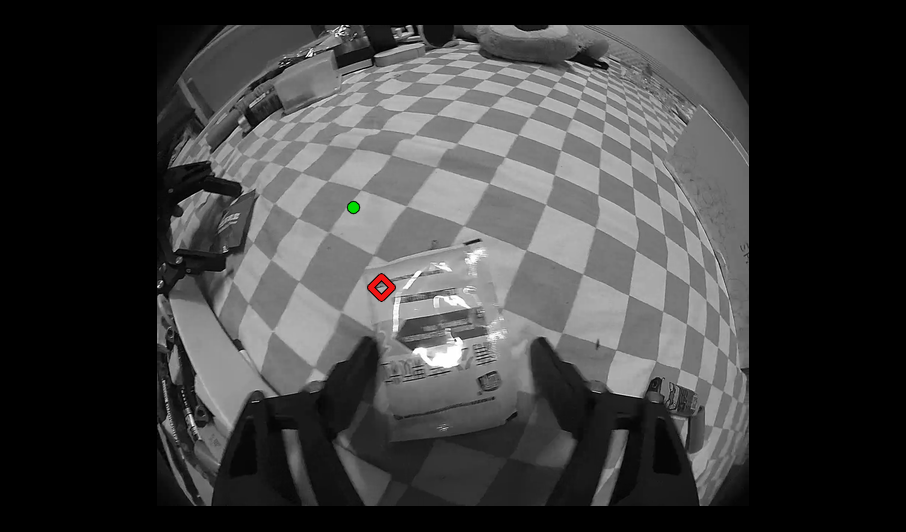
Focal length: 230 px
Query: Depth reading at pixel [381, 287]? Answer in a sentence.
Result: Pixel [381, 287] lies at roughly 11.6cm from the camera.
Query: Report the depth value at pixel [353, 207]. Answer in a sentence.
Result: The distance between the lens and pixel [353, 207] is 14.0cm.
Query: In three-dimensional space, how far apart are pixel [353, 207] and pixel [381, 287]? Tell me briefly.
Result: Straight-line distance, pixel [353, 207] to pixel [381, 287]: 6.6cm.
